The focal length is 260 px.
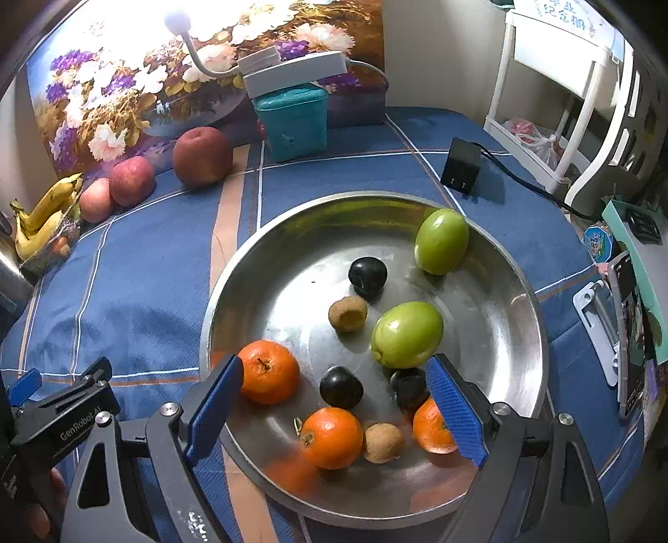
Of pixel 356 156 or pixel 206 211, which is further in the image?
pixel 356 156

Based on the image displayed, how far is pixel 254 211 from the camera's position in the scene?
236 mm

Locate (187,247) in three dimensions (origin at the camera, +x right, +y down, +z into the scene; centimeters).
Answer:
(-14.2, -3.9, 21.9)

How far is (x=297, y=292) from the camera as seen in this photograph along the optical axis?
7.69 inches

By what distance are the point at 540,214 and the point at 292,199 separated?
1.000 feet

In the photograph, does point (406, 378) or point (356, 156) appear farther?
point (356, 156)

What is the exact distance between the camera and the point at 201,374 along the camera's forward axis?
13.4 cm

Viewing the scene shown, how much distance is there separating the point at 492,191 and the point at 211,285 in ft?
1.06

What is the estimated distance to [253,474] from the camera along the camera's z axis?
4.13 inches

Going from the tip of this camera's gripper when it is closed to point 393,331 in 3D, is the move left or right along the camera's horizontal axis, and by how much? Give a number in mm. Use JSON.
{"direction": "right", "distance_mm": 34}

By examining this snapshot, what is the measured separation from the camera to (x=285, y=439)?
139mm

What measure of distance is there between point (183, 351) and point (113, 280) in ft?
0.48

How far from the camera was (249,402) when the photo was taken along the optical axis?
0.14m

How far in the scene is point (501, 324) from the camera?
0.16 metres

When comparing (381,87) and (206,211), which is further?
(381,87)

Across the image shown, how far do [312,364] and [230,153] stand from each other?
0.850 feet

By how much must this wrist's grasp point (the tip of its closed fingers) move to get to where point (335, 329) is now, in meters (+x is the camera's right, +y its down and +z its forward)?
(0.001, -0.006, 0.051)

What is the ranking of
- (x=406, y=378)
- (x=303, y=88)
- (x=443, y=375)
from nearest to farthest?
(x=443, y=375)
(x=406, y=378)
(x=303, y=88)

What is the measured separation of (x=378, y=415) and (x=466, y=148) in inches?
11.26

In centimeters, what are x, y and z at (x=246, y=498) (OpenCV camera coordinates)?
(-5.7, 14.0, 11.9)

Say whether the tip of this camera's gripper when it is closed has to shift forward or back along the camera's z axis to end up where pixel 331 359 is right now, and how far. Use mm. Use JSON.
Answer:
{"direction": "forward", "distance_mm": 40}

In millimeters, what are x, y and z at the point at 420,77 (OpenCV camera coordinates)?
(160, -385, 331)

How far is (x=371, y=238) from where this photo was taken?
21.2cm

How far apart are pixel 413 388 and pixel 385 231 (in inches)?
5.09

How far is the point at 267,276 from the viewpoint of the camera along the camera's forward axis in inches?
7.46

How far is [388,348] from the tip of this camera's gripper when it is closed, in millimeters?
32

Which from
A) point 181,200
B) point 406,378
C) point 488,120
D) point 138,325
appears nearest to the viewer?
point 406,378
